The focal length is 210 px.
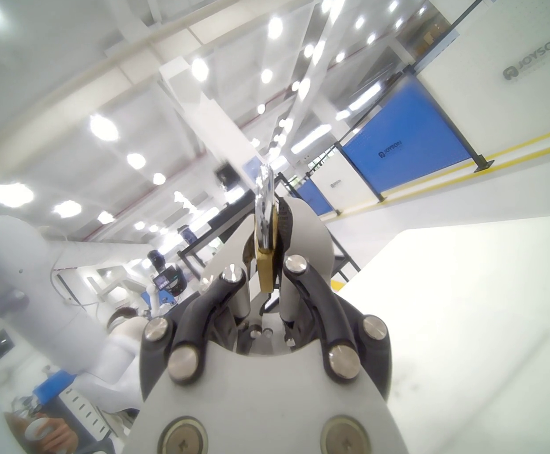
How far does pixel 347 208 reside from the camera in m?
3.915

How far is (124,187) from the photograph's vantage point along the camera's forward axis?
3844mm

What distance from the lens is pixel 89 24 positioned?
1.723 metres

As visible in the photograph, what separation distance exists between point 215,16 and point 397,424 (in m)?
3.341

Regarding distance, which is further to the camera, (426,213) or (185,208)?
(185,208)

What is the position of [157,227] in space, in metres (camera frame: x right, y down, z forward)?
(-3.212, 0.000, 5.766)

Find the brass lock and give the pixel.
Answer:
(265, 270)

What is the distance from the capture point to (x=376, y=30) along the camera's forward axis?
12.743ft

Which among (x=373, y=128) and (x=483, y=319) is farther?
(x=373, y=128)

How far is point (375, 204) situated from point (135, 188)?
4413 millimetres

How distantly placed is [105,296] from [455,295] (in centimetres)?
555.5

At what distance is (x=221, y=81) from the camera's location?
3068 mm

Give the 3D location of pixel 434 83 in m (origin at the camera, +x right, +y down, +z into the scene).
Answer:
(1.361, -1.220, 1.681)

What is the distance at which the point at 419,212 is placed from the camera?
207.2 centimetres

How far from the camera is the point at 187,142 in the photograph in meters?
3.923

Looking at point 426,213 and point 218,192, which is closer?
point 426,213

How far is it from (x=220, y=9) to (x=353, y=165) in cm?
254.4

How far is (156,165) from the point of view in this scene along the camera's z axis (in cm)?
392.0
